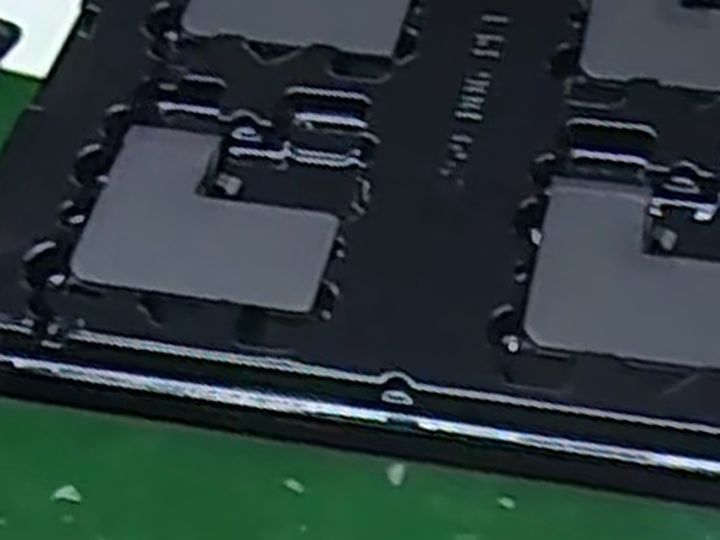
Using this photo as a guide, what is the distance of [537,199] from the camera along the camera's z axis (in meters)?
0.35

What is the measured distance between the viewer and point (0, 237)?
0.37 metres

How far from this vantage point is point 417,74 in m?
0.39

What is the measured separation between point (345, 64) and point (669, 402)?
15.9 centimetres

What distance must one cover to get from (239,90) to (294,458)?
0.403 ft

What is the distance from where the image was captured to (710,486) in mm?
317

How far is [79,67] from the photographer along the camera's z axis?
1.375ft

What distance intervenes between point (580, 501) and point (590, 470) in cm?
1.3

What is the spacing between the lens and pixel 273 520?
1.118 ft

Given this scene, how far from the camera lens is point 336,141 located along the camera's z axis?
38.4cm

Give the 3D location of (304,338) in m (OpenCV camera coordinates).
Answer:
(-0.015, 0.019, 0.341)

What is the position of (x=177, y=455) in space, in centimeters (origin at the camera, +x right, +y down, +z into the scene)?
(-5.3, 5.4, 35.8)

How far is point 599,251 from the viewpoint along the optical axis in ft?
1.14

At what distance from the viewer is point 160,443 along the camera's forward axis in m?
0.36

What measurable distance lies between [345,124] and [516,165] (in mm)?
59

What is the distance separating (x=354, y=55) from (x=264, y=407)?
0.417 ft

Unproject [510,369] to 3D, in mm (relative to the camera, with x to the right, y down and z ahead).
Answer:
(41, 27, 325)
